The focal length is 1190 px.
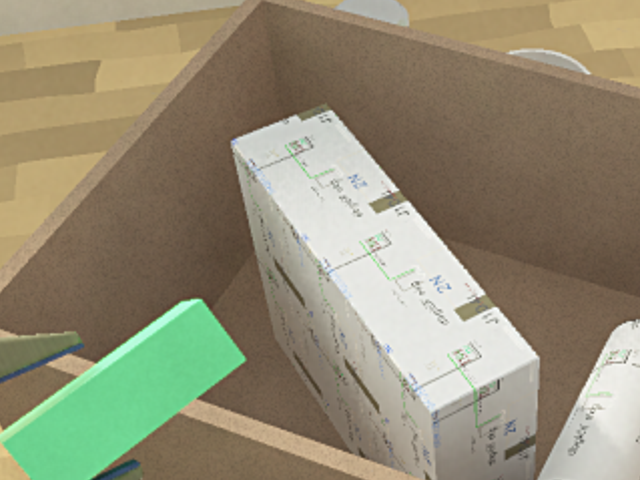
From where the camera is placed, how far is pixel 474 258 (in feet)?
2.712

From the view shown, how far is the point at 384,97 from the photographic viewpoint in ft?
2.543

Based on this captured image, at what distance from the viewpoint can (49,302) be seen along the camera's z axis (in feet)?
2.155

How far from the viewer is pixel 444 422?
541 mm

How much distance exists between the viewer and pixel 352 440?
0.710 metres

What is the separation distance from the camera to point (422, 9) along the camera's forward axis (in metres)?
1.037
